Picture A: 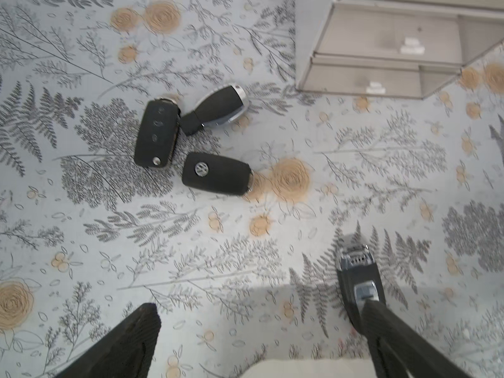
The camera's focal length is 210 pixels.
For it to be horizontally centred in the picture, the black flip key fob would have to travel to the right.
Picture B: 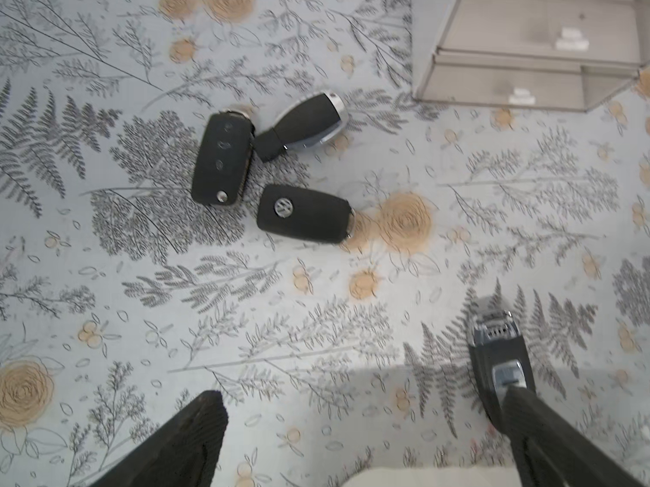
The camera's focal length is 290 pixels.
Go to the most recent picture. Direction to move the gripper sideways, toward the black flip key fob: left.
